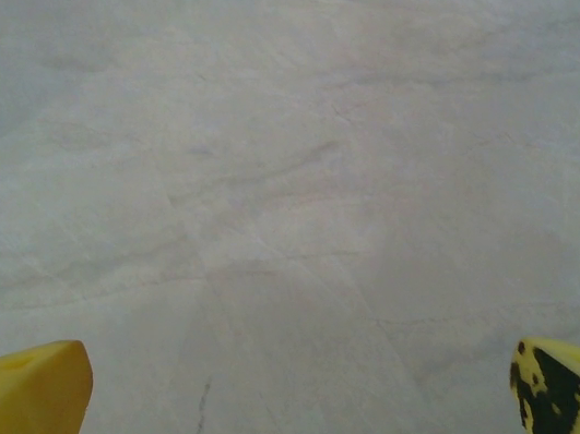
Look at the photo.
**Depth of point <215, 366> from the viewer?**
17.2 centimeters

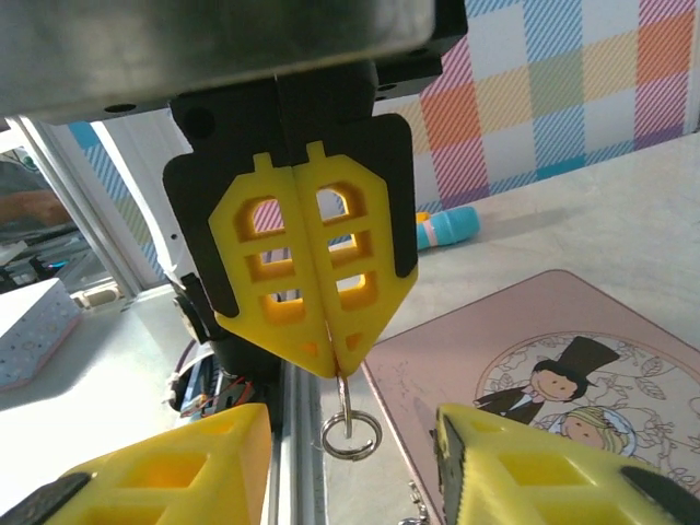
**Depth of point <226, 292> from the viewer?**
9.9 centimeters

